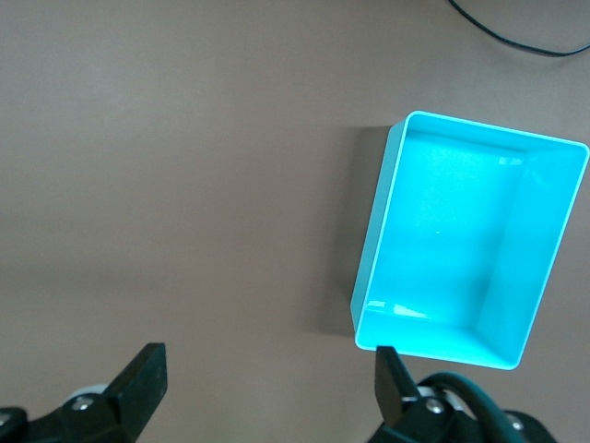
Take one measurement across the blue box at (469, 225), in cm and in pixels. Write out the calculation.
Real size ≈ 32.2 cm
Edge pixels: (440, 358), (492, 126)
Size in the image = √((492 - 440)² + (358 - 126)²) = 238 px
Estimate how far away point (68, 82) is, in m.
0.505
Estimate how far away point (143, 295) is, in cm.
57.2
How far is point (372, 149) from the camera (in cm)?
53.6
